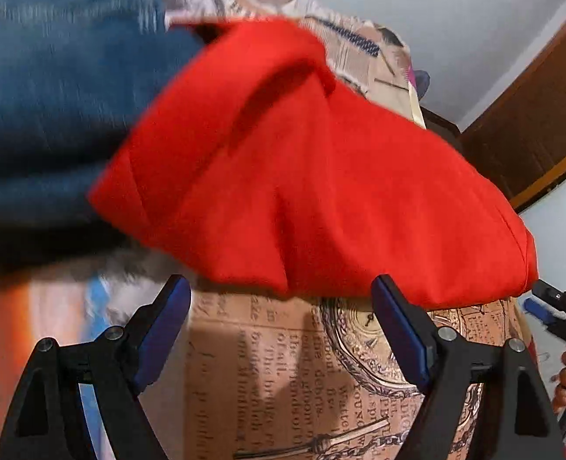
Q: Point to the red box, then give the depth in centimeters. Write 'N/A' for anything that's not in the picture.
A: N/A
Q: Find the newspaper-print sheet. Give the pixel, then the depth in centimeters. Write 'N/A' for anything that's not in the picture.
A: 280,385, 14.4 cm
Q: How far away does the spot at 437,48 sit from the point where this was shot?
A: 117.5 cm.
